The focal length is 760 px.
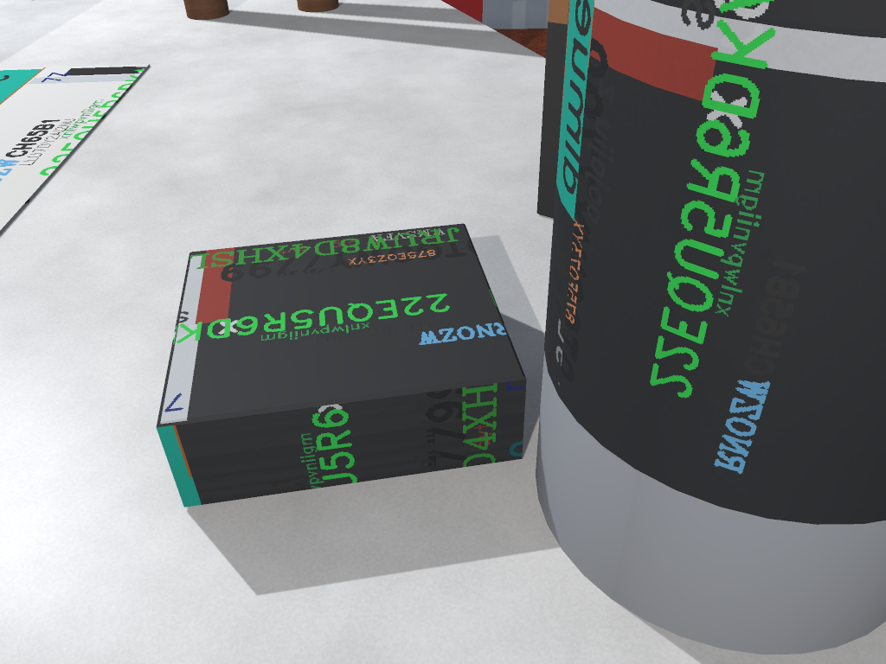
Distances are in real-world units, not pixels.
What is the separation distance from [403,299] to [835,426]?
114 millimetres

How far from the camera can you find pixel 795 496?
0.12 meters

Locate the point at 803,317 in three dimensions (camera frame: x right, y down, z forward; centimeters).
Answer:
(4.9, -0.2, 10.3)

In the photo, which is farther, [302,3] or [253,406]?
[302,3]

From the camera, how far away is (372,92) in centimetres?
40.8

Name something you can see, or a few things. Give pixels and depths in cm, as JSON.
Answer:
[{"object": "box", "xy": [337, 366], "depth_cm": 17.9}]

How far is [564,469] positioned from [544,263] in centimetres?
12.1

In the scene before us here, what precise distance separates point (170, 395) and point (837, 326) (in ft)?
0.45

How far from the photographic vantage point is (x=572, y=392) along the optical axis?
0.14 meters

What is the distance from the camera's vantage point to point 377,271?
0.696 feet

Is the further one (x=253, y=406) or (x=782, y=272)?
(x=253, y=406)

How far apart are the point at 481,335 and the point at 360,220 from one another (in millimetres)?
123

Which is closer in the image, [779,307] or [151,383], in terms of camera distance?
[779,307]

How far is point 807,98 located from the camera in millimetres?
88

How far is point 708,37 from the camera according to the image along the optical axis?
91 millimetres

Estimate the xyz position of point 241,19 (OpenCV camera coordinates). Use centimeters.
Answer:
(-14.1, -22.0, 53.2)

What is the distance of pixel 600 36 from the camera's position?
107 millimetres

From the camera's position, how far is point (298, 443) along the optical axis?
0.17 metres
